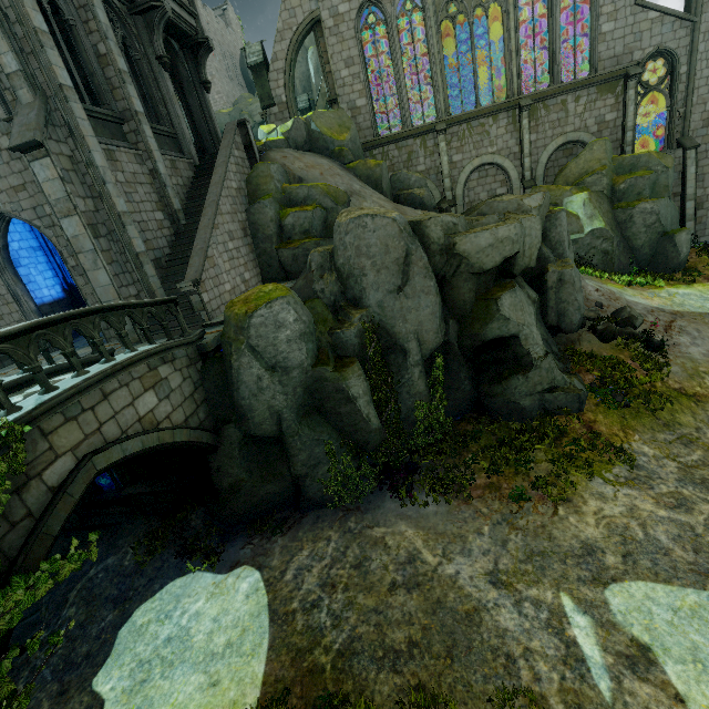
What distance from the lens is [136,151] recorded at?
13.1 m

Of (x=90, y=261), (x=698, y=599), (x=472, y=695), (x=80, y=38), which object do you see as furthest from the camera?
(x=80, y=38)

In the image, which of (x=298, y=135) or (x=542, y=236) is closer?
(x=542, y=236)

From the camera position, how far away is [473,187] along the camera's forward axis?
925 inches

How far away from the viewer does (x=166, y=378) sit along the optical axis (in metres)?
8.70

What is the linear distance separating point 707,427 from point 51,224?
22.1m

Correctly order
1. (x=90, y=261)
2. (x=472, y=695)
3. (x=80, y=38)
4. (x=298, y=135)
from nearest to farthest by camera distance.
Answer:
(x=472, y=695) → (x=90, y=261) → (x=80, y=38) → (x=298, y=135)

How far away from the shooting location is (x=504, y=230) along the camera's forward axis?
452 inches

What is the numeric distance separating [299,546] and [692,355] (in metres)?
16.0

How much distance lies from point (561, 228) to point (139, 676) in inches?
752

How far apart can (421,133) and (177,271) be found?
1788cm

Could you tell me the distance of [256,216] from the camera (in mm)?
15836

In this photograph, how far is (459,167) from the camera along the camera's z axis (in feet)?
75.3

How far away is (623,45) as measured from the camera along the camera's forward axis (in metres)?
19.9

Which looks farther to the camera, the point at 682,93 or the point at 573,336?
the point at 682,93

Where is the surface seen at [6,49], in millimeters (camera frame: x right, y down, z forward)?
(-9206, -8065, 9367)

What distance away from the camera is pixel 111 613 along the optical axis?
9930 mm

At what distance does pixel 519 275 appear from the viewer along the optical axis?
43.3 feet

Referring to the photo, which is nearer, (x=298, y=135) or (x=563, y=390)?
(x=563, y=390)

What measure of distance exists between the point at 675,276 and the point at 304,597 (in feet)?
77.5

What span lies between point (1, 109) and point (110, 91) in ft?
11.5

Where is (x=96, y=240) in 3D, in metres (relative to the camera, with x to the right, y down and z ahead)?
(-7.87, -3.47, 10.84)

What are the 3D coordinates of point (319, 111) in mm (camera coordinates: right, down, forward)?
(-2027, -14126, 20594)
